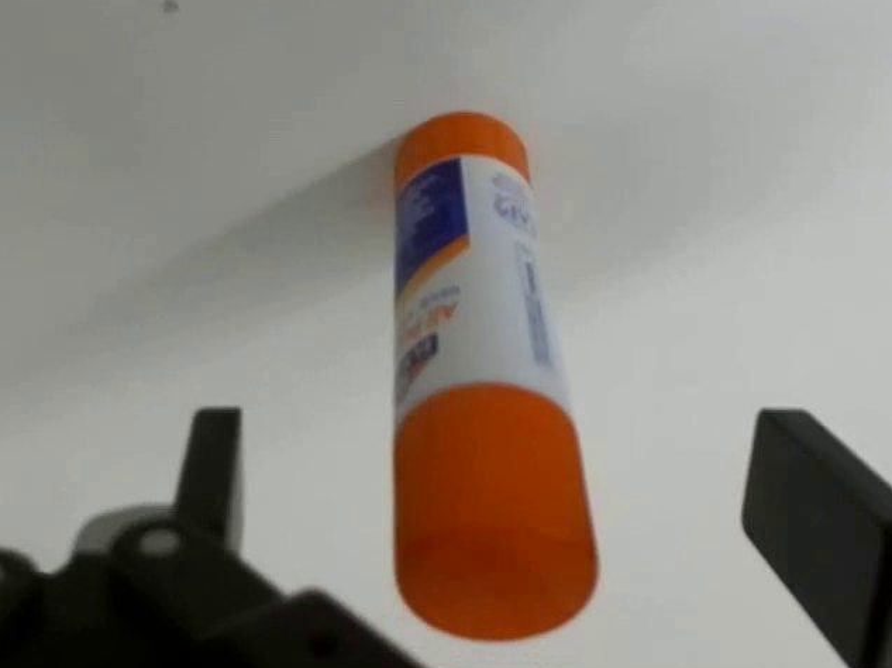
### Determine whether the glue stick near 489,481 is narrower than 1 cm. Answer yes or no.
no

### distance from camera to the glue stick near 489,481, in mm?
133 mm

